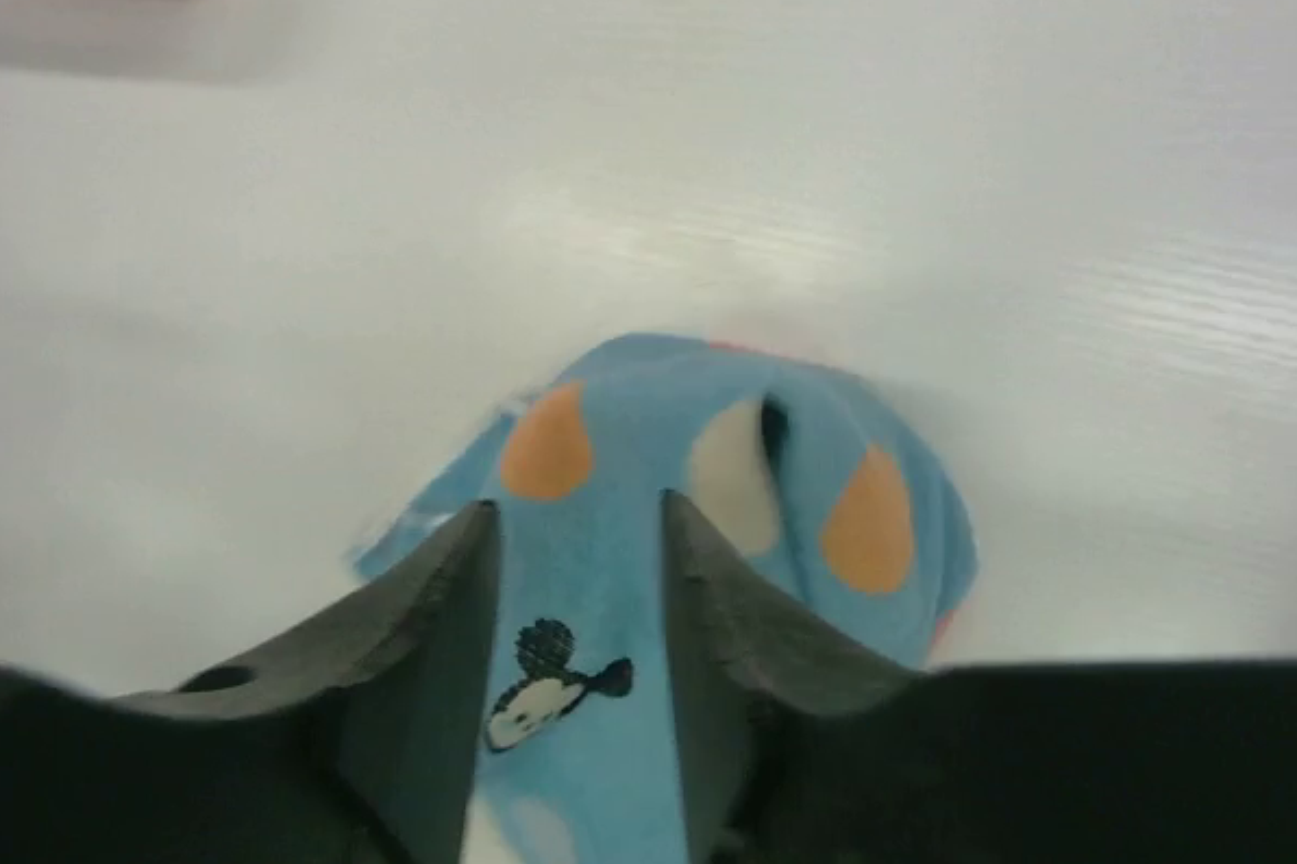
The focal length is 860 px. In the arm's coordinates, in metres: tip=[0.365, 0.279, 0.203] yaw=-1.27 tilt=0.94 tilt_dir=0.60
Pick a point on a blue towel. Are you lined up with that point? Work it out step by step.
Blue towel: at (569, 695)
Where the gripper would land if it went straight down: (770, 461)
Gap right in the picture ~ -0.073 m
Gap up in the picture ~ -0.087 m
Picture right, in the arm's axes = (cos(yaw), sin(yaw)) = (cos(-1.27), sin(-1.27)) = (0.296, -0.955)
Picture up, in the arm's axes = (-sin(yaw), cos(yaw)) = (0.955, 0.296)
Move = gap right * picture right + gap up * picture up = -0.073 * (0.296, -0.955) + (-0.087) * (0.955, 0.296) = (-0.105, 0.044) m
Goal = tip + move = (0.365, 0.279) + (-0.105, 0.044) = (0.260, 0.323) m
Distance to move = sqrt((-0.105)**2 + 0.044**2) = 0.114 m
Lined up (within 0.02 m)? 0.114 >= 0.02, so no
